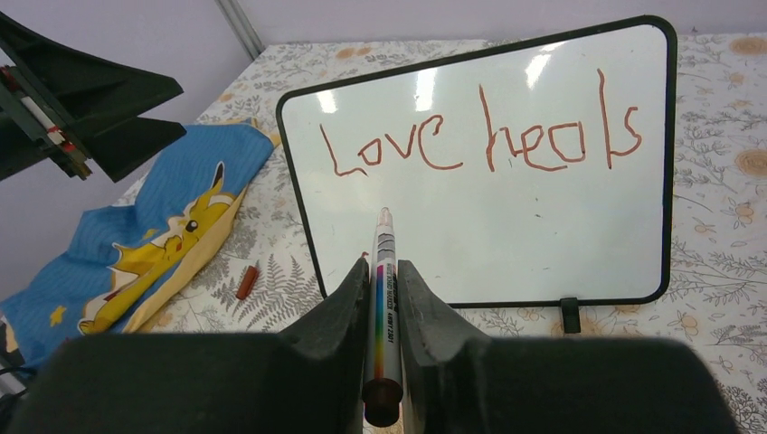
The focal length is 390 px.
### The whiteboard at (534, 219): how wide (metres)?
0.21

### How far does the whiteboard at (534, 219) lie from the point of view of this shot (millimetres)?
309

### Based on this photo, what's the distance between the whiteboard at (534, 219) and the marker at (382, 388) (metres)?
0.25

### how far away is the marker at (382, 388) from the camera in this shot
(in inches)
4

